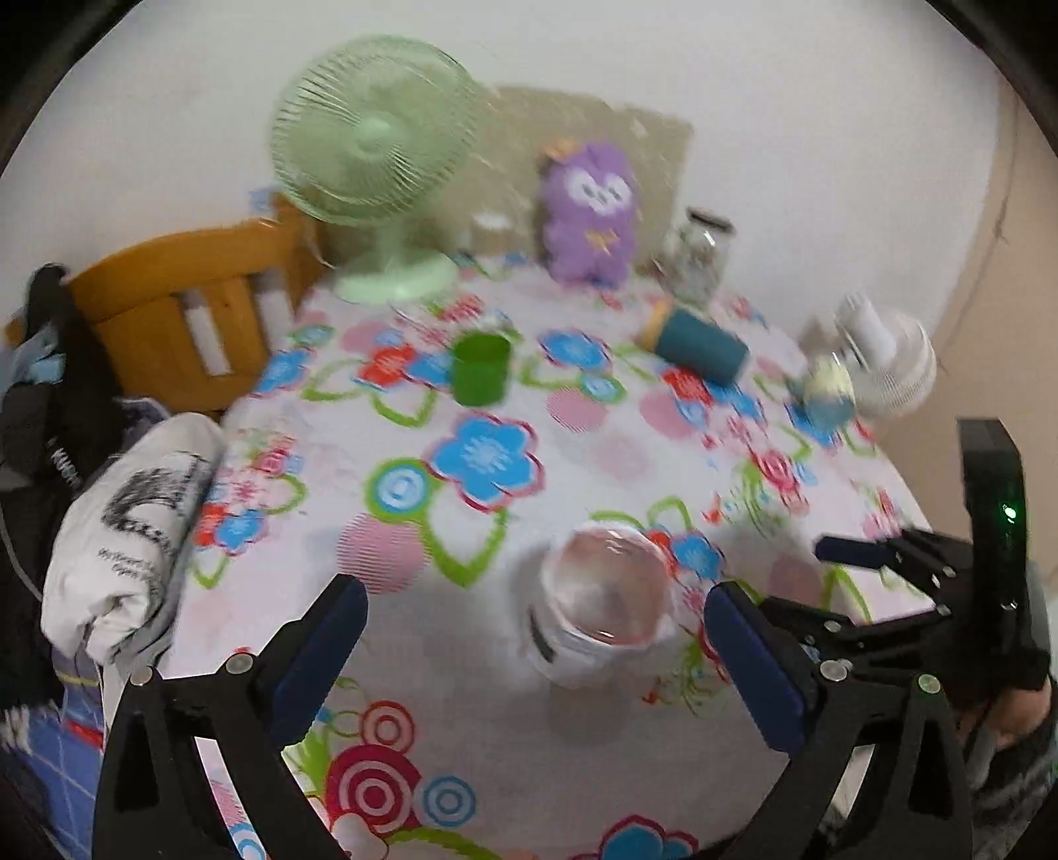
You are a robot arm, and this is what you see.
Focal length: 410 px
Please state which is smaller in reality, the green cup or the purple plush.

green cup

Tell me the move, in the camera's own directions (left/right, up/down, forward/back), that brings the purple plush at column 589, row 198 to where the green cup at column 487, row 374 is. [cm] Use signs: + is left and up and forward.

(11.2, -28.8, -15.5)

